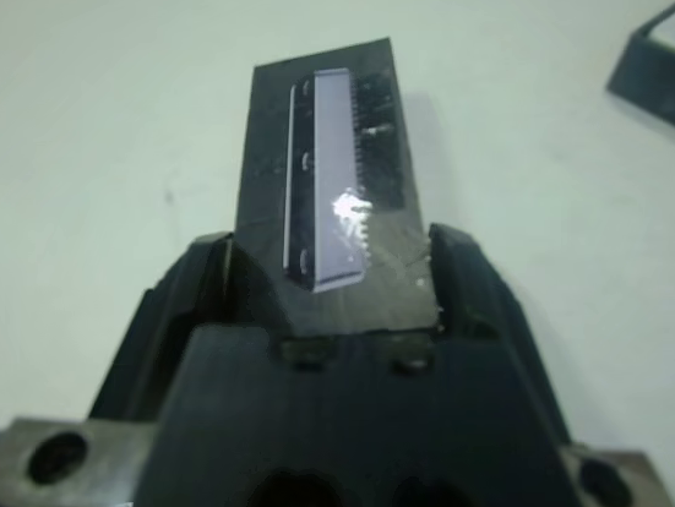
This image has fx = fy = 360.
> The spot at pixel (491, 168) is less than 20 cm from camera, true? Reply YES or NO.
YES.
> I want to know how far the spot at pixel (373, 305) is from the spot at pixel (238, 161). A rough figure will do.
Roughly 10 cm.
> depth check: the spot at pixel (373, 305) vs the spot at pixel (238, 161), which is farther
The spot at pixel (238, 161), I'd say.
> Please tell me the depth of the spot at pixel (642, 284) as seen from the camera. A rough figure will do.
It's about 10 cm away.
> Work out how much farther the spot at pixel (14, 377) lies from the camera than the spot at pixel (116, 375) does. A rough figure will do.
My estimate is 6 cm.
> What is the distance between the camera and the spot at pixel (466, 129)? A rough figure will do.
Approximately 14 cm.
